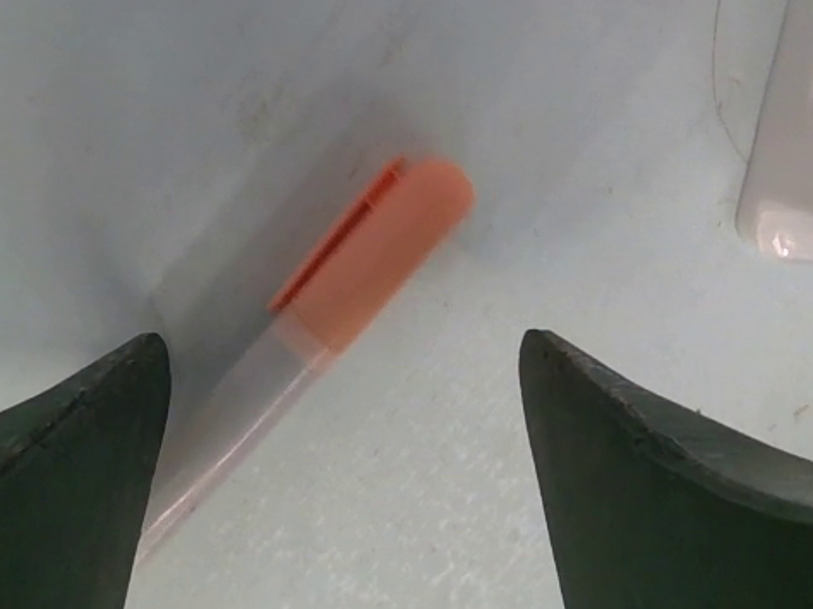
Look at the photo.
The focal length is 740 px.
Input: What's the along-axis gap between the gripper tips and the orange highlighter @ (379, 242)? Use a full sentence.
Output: In the gripper's forward direction, the gap from the tips to the orange highlighter @ (379, 242) measures 0.017 metres.
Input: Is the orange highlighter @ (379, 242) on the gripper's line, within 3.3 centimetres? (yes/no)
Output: yes
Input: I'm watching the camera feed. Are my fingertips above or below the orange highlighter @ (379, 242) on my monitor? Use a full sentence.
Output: In the image, the fingertips are below the orange highlighter @ (379, 242).
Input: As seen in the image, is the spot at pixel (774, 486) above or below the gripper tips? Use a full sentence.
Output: The spot at pixel (774, 486) appears below the gripper tips in the image.
